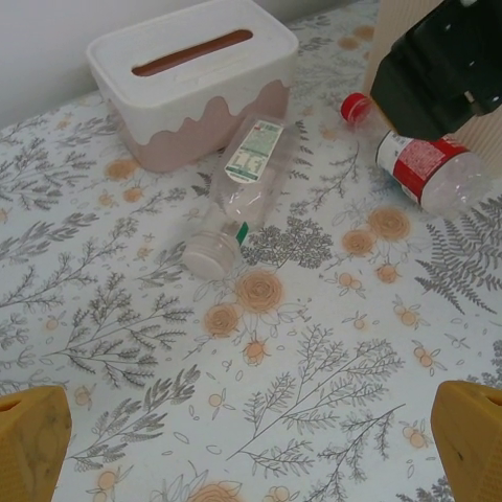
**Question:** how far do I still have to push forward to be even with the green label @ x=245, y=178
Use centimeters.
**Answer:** 27 centimeters

